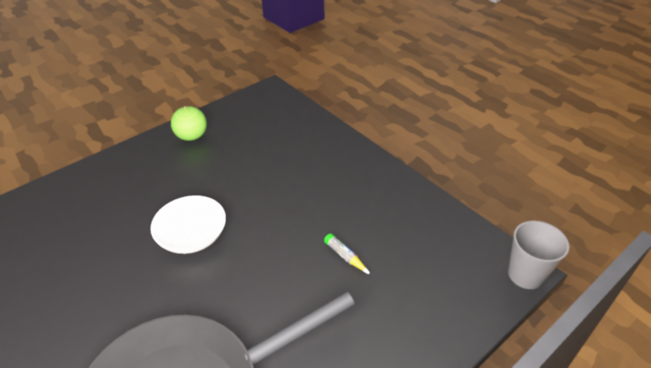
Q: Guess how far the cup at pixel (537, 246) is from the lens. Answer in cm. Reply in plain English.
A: The camera's distance to the cup at pixel (537, 246) comes out to 85.1 centimeters.
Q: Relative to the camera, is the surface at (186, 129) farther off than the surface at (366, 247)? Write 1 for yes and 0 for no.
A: 1
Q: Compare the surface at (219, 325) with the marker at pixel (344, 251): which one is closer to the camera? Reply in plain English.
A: Weighing the surface at (219, 325) against the marker at pixel (344, 251) for camera distance, the nearer is the surface at (219, 325).
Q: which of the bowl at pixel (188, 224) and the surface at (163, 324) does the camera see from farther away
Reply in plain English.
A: From the camera's viewpoint, the farther of the bowl at pixel (188, 224) and the surface at (163, 324) is the bowl at pixel (188, 224).
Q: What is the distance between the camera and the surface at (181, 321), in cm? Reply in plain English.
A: The surface at (181, 321) has a depth from the camera of 75.9 centimeters.
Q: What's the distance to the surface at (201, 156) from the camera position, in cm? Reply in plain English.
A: From the look of it, the surface at (201, 156) is 109.0 centimeters from the camera.
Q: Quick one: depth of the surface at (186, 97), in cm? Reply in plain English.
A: The distance from the camera to the surface at (186, 97) is 235.7 centimeters.
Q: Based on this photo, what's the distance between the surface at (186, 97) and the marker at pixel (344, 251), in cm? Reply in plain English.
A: Measured point to point, the surface at (186, 97) and the marker at pixel (344, 251) are 170.7 centimeters apart.
